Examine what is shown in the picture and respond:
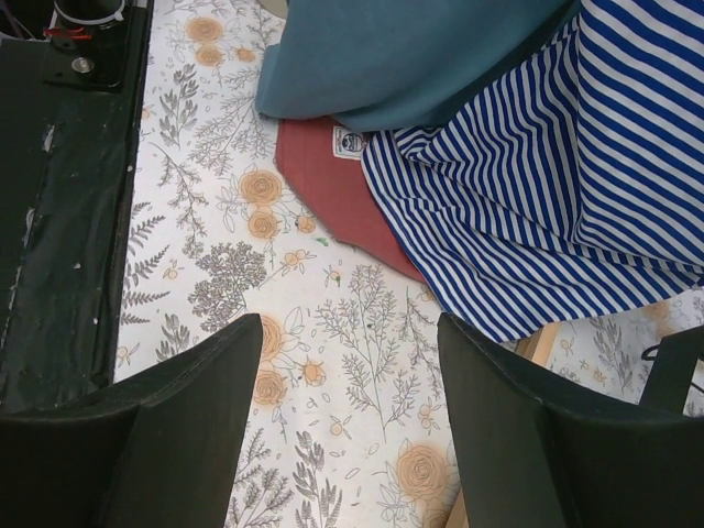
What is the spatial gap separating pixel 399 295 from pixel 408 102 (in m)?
0.173

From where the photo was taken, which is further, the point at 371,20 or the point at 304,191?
the point at 304,191

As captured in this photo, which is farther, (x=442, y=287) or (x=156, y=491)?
(x=442, y=287)

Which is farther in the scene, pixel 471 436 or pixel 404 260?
pixel 404 260

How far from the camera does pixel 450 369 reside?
13.0 cm

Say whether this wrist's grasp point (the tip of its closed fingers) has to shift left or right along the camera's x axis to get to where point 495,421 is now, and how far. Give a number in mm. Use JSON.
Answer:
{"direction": "right", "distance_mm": 31}

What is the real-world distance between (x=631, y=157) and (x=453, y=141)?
0.145 meters

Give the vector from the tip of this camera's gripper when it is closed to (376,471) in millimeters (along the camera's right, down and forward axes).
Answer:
(20, 139, 187)

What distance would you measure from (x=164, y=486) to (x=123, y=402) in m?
0.016

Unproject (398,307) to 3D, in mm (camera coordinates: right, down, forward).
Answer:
(42, 35, 396)

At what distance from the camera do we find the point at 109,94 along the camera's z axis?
1.399 feet

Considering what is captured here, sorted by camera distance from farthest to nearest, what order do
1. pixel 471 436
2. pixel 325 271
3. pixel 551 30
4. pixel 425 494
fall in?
pixel 325 271, pixel 425 494, pixel 551 30, pixel 471 436

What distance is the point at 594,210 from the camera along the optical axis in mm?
310

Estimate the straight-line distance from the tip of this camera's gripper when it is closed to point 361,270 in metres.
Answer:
0.255

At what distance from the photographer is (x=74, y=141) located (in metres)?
0.398

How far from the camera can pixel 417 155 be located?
0.403m

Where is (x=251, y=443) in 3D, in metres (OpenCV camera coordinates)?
(-0.077, 0.133, 0.327)

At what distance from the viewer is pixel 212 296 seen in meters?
0.365

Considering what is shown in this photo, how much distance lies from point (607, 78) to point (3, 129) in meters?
0.487

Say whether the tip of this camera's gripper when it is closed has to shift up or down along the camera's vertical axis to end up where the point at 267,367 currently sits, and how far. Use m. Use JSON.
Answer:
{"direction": "down", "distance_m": 0.061}

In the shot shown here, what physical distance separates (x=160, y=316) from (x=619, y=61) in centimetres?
36.6

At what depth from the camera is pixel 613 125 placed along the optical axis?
0.889 ft

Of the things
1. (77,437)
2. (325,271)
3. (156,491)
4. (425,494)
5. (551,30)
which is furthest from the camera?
(325,271)

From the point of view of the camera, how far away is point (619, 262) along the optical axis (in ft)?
1.146

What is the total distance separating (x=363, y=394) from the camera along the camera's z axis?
1.176ft

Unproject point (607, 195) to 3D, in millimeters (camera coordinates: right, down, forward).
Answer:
(178, -51, 298)

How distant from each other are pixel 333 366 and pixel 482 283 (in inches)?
6.24
